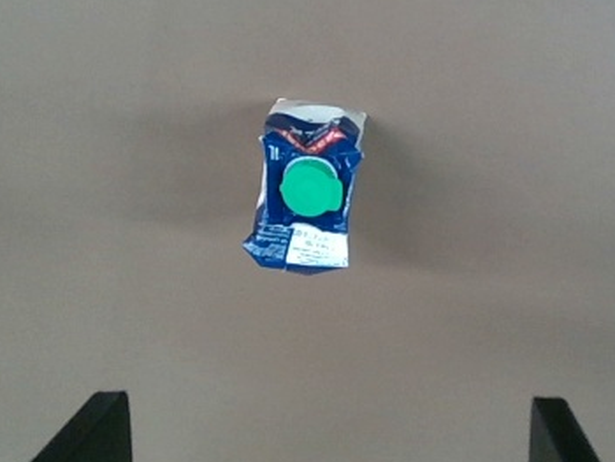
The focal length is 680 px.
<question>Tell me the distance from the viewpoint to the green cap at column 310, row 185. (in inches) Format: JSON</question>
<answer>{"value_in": 15}</answer>
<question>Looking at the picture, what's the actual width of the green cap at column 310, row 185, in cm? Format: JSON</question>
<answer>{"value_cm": 3}</answer>
